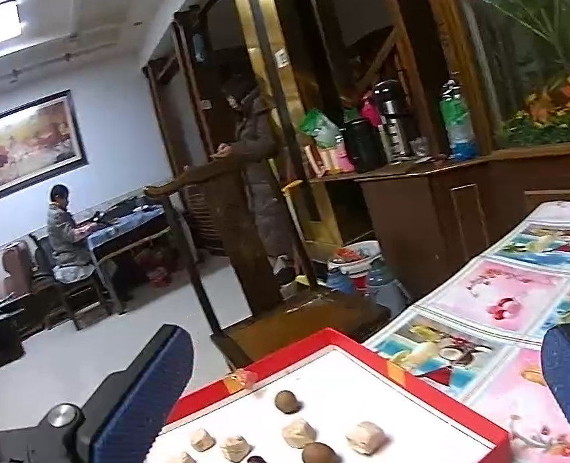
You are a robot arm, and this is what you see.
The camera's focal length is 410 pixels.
Prompt: How far apart, point to point, are the spot at column 524, row 235 and the spot at column 511, row 57, in m? A rough figure will do.
Response: 1.0 m

Prompt: What's the camera's distance to the spot at column 511, row 57, in m? A rough figure will do.
Response: 1.3 m

Prompt: What distance is the spot at column 529, row 307 from the camera at, in m? A rough figure will do.
Response: 0.4 m

Prompt: what is distance between the spot at column 43, row 20 and the spot at column 418, row 175
[m] A rough figure will do.
Response: 3.9 m

